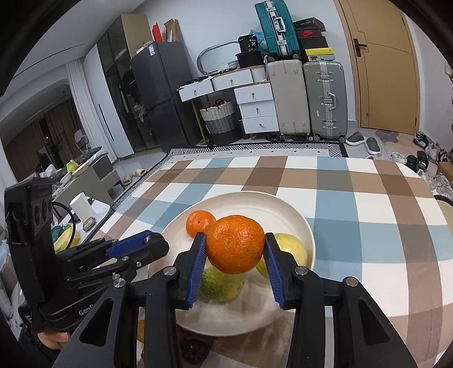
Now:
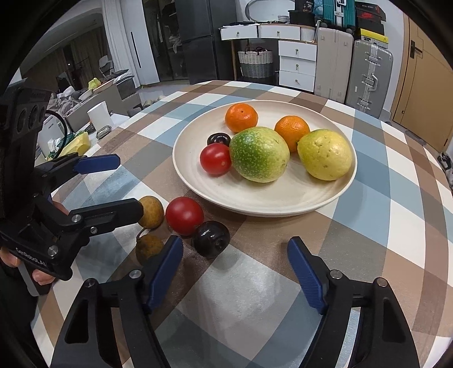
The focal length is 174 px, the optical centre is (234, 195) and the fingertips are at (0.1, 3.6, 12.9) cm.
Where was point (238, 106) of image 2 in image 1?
[195, 216]
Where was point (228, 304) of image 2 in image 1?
out of view
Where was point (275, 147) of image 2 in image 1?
[226, 279]
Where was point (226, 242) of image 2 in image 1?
[206, 353]
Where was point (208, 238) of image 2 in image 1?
[191, 354]
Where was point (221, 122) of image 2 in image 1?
[185, 231]
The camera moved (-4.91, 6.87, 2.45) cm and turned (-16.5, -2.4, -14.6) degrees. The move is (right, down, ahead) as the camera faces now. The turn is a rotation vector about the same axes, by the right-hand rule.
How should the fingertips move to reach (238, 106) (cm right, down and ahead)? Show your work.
Match in image 1: (195, 216)
Lens distortion: too large to triangulate
Depth ≈ 21.7 cm
Right of the camera ≈ 0.6 cm
Down from the camera ≈ -12.3 cm
Offset = (right, down, depth) - fingertips = (0.6, -12.3, 21.7) - (0.1, 3.6, 12.9) = (0.5, -15.9, 8.8) cm
Between the fingers? no
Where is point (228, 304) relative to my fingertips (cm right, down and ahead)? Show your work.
Match in image 1: out of view, so can't triangulate
Depth ≈ 11.2 cm
Right of the camera ≈ -0.5 cm
Down from the camera ≈ 8.1 cm
Offset = (right, down, depth) - fingertips = (-0.5, 8.1, 11.2) - (0.1, 3.6, 12.9) = (-0.6, 4.5, -1.7) cm
Between the fingers? no
